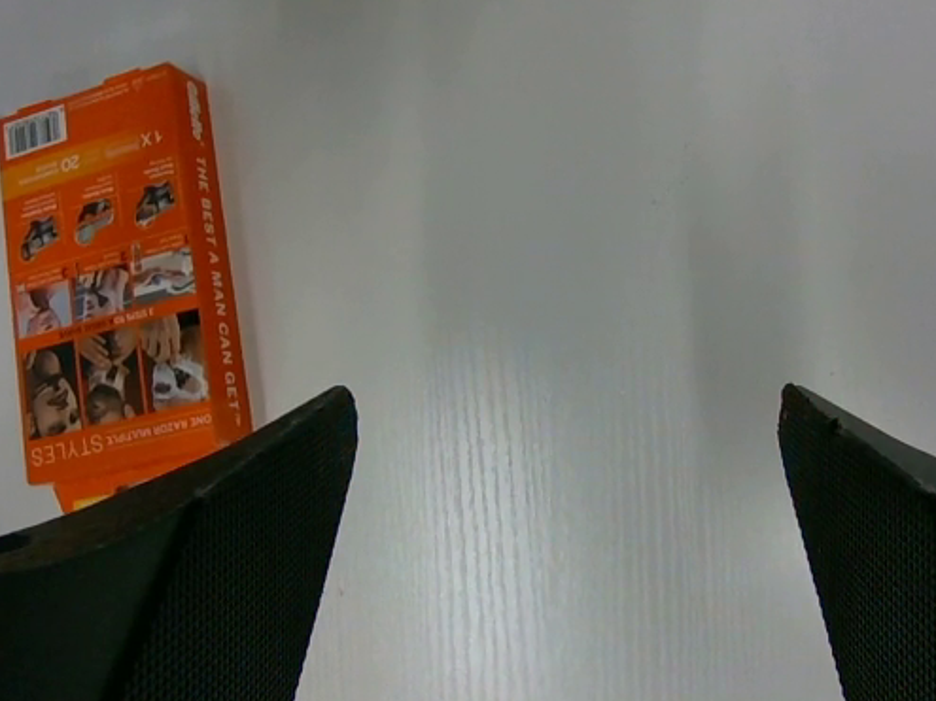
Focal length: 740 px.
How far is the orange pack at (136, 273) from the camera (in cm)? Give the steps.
Real size ~ 10.3 cm
Edge pixels: (10, 291), (227, 261)
Size in pixels = sqrt((227 - 10)**2 + (291 - 261)**2) = 219 px
Distance from the camera = focal length * real size / size in pixels = 740 * 10.3 / 219 = 34.8 cm
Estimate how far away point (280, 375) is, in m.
0.327
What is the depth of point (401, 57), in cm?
33.1
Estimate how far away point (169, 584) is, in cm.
8.1
